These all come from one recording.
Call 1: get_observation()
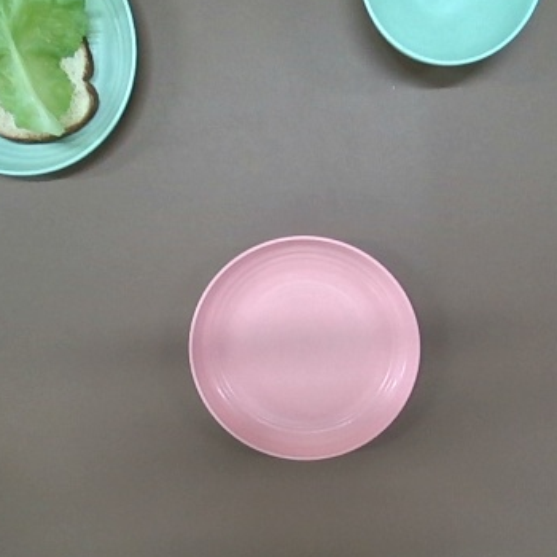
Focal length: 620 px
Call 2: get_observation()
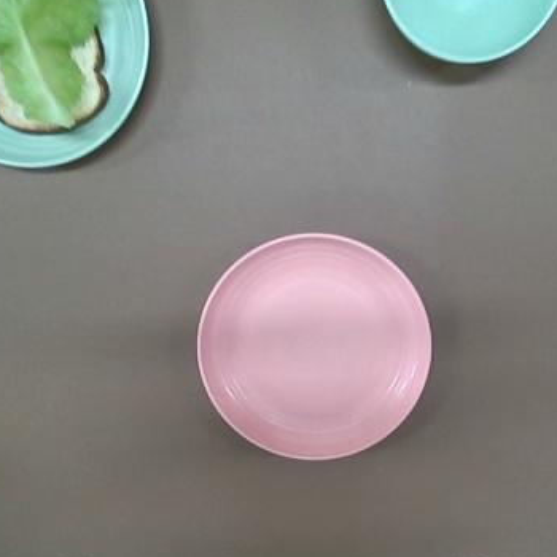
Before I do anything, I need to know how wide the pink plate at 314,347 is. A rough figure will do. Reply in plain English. Looks like 20 cm.
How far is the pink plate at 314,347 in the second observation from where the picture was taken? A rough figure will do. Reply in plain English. That's 55 cm.
